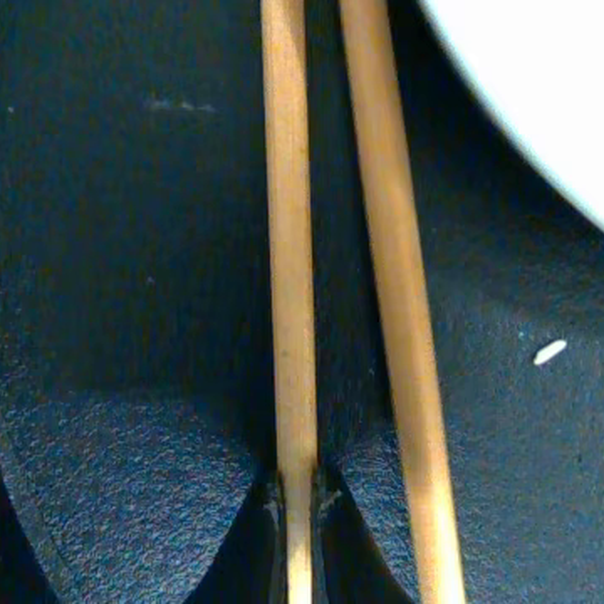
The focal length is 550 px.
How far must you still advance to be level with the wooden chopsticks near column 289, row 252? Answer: Approx. 2.3 cm.
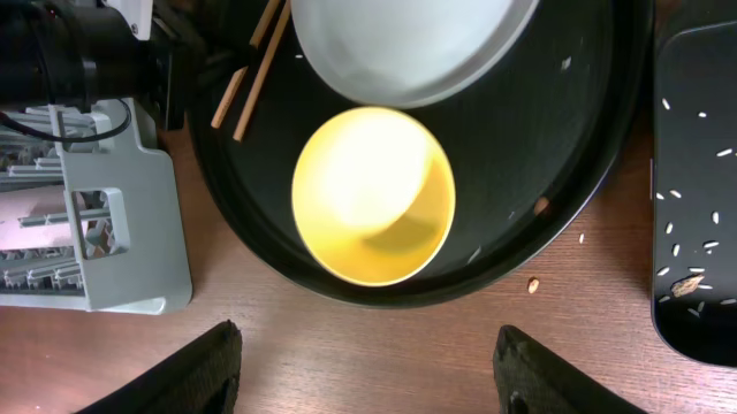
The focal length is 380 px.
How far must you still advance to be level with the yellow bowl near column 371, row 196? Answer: Approx. 19.0 cm.
